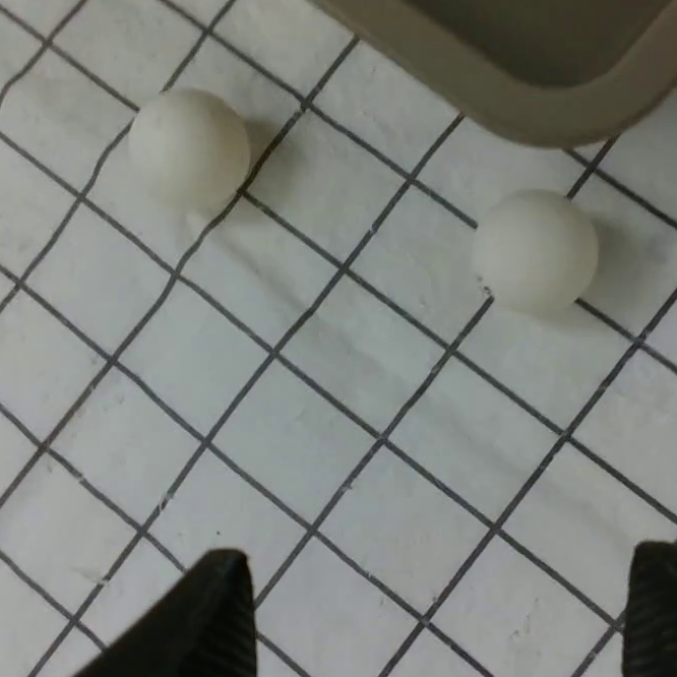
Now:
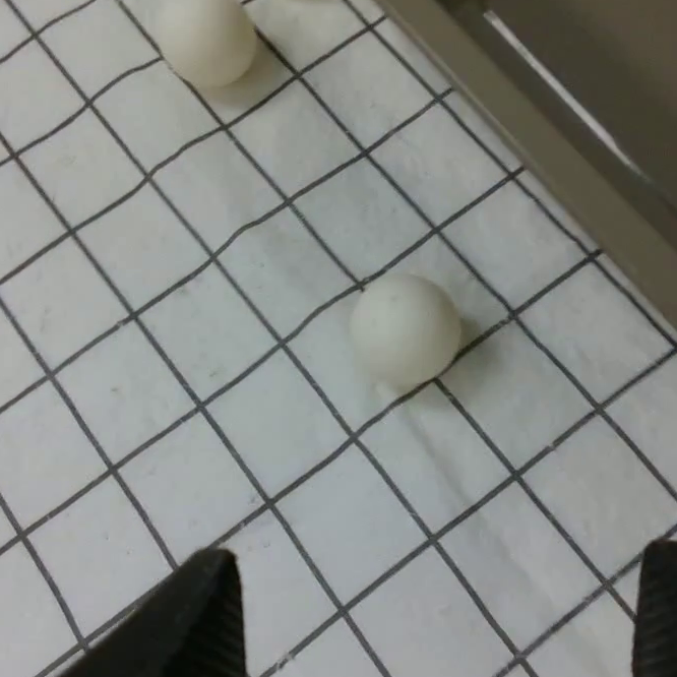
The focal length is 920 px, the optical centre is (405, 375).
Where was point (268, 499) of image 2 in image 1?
[109, 357]
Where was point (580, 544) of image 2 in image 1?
[419, 317]
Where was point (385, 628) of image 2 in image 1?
[248, 447]
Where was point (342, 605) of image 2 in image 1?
[204, 437]
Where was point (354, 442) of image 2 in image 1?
[178, 279]
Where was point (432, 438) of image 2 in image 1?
[253, 254]
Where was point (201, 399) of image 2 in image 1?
[18, 276]
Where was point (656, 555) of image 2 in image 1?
on the gripper
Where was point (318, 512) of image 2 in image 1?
[160, 358]
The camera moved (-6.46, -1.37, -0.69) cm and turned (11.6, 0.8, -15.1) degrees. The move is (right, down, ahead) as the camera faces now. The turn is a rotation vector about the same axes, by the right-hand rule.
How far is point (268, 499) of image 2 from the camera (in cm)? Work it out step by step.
In image 1: (109, 357)
Lens distortion: small
With the camera's turn undone = (109, 357) rotated by (-11.6, -0.8, 15.1) degrees = (83, 463)
Disparity in x = 83 − 268 = -185 px
Pixels from centre = 83 − 405 = -322 px
Depth = (focal length × move right − pixels from centre × move ahead) / disparity = (920 × (-6.46) − (-322) × (-0.69)) / (-185) = (-5943.2 − 222.18) / (-185) = -6165.38 / (-185) = 33.3 cm
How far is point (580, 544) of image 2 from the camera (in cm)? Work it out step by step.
In image 1: (419, 317)
Lens distortion: small
With the camera's turn undone = (419, 317) rotated by (-11.6, -0.8, 15.1) degrees = (396, 506)
Disparity in x = 396 − 580 = -184 px
Pixels from centre = 396 − 405 = -9 px
Depth = (focal length × move right − pixels from centre × move ahead) / disparity = (920 × (-6.46) − (-9) × (-0.69)) / (-184) = (-5943.2 − 6.21) / (-184) = -5949.41 / (-184) = 32.3 cm
